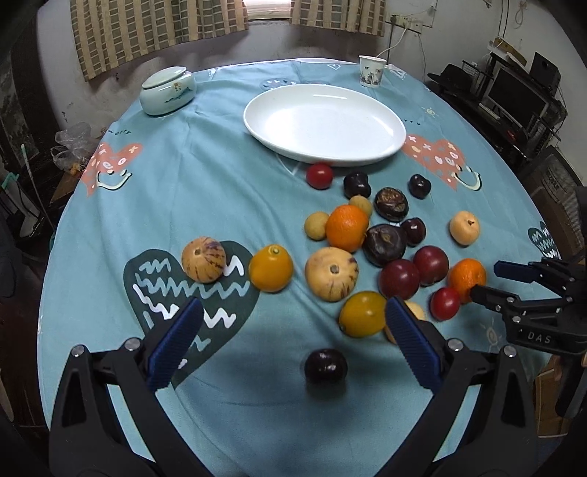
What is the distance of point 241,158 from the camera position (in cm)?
29.0

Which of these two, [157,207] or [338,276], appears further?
[157,207]

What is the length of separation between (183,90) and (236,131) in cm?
20.5

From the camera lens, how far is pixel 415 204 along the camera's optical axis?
10.23 inches

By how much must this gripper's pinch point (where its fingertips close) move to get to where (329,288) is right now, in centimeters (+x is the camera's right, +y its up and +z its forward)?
(2.9, -0.9, 4.2)

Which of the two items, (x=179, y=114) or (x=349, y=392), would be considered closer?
(x=349, y=392)

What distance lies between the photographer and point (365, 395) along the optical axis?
0.14 metres

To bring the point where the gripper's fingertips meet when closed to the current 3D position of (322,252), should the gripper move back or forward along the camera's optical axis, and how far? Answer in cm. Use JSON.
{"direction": "forward", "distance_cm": 5.6}

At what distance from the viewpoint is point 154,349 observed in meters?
0.06

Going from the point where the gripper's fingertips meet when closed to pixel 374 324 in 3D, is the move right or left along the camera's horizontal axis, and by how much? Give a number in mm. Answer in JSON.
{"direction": "right", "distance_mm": 62}

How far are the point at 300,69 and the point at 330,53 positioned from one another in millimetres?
655

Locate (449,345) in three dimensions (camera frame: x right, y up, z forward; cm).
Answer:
(5.9, -4.2, 6.2)

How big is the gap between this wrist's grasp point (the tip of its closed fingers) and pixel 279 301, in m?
0.07

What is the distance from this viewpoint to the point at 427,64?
900mm

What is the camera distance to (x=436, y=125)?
373 mm

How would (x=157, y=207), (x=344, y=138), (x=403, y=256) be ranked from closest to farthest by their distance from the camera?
1. (x=403, y=256)
2. (x=157, y=207)
3. (x=344, y=138)

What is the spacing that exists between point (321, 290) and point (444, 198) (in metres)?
0.23

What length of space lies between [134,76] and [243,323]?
4.290 ft

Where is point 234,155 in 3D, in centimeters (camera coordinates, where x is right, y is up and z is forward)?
(-8.2, 10.7, 29.3)

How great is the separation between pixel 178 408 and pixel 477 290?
281mm

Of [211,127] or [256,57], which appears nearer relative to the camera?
[211,127]

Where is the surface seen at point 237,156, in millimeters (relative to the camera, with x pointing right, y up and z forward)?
(-77, 106, 293)

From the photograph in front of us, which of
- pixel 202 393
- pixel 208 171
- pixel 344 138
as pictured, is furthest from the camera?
pixel 344 138

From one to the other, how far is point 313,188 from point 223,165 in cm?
12.3

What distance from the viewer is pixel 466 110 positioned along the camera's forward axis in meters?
0.80

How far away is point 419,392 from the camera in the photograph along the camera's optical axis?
5.44 inches

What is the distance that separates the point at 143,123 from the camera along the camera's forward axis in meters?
0.36
